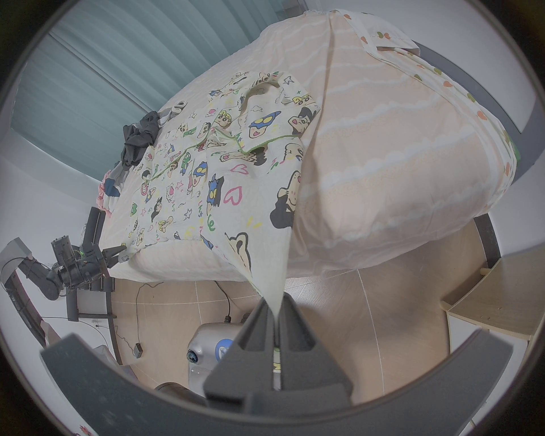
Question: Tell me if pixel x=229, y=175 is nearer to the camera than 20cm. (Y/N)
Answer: Y

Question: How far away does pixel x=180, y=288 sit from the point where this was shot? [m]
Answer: around 0.781m

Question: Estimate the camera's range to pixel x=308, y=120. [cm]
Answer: around 17.8cm

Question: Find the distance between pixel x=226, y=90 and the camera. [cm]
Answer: around 33.3cm

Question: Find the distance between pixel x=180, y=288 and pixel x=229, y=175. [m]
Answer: around 0.974m

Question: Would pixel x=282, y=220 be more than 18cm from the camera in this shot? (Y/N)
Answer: N

